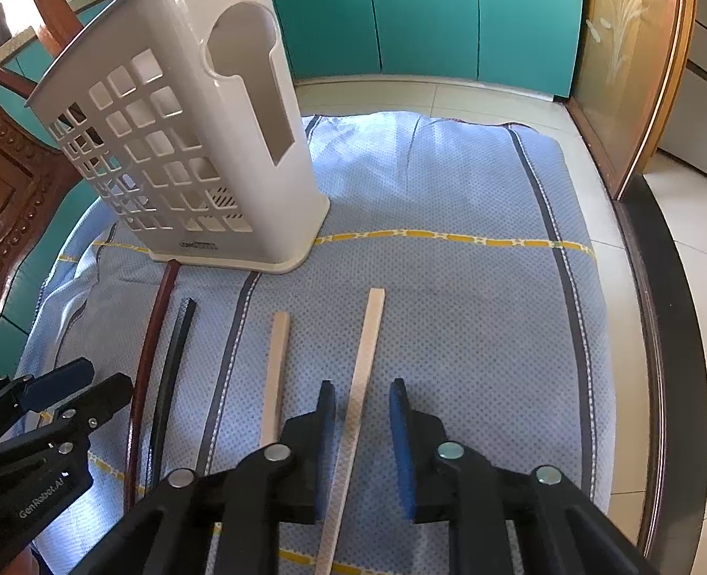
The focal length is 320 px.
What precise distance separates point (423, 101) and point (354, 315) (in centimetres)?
122.2

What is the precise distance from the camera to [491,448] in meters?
0.103

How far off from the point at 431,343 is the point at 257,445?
86 millimetres

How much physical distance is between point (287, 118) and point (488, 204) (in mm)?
117

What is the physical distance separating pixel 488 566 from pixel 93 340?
0.799 feet

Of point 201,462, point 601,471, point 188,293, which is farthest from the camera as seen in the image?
point 188,293

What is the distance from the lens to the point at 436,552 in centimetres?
8.5

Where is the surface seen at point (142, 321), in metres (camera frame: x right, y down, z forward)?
(-0.131, 0.019, 0.169)

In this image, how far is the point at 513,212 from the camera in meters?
0.164

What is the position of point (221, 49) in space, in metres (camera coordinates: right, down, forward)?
(-0.059, -0.106, 0.106)

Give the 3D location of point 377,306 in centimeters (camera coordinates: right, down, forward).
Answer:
(1.1, 0.9, 14.7)

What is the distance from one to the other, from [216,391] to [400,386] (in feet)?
0.283

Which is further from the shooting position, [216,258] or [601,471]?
[216,258]

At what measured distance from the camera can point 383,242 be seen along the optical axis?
16.6 cm

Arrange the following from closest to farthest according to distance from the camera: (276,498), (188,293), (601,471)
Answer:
(276,498), (601,471), (188,293)

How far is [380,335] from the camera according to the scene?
139 mm

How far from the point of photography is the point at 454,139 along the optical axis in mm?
205

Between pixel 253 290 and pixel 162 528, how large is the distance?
0.129 meters

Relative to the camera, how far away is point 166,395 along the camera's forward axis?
5.43 inches

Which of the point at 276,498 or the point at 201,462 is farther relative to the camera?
the point at 201,462

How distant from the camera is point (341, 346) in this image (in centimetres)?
13.9

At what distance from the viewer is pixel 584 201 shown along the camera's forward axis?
72.2 cm

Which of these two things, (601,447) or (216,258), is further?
(216,258)
